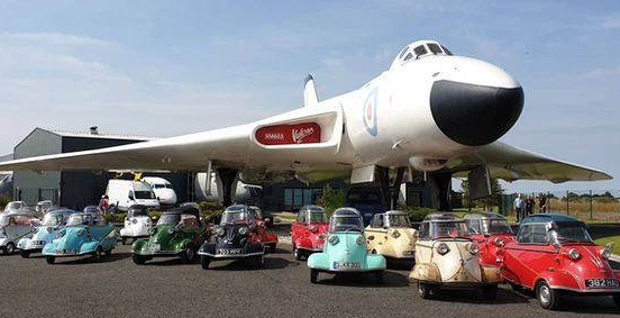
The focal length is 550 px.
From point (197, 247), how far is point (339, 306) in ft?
23.5

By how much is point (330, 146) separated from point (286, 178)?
8.03m

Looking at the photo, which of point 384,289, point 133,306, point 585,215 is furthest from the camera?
point 585,215

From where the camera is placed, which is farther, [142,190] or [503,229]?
[142,190]

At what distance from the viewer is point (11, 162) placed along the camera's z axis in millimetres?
22254

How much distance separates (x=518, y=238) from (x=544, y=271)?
1227 millimetres

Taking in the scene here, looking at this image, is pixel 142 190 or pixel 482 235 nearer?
pixel 482 235

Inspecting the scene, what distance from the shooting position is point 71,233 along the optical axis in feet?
46.7

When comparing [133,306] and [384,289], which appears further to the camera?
[384,289]

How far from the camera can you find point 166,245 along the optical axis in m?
13.6

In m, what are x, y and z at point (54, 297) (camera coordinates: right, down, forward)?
(-4.17, 2.26, 8.89)

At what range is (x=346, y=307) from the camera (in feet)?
26.7

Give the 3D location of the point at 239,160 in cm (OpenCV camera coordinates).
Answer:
(-271, 4, 2117)

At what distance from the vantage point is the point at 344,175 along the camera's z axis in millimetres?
24570

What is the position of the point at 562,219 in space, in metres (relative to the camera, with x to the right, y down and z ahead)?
(4.17, 1.00, 9.18)

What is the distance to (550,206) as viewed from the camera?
45838mm

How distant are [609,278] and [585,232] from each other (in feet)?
3.92

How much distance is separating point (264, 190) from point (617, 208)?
93.8 feet

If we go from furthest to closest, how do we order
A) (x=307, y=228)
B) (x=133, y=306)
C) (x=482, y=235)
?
(x=307, y=228), (x=482, y=235), (x=133, y=306)

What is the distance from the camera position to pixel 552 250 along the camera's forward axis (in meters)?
8.73

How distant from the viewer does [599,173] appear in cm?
2264

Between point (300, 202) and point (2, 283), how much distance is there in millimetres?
42299

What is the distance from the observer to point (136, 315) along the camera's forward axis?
7459mm
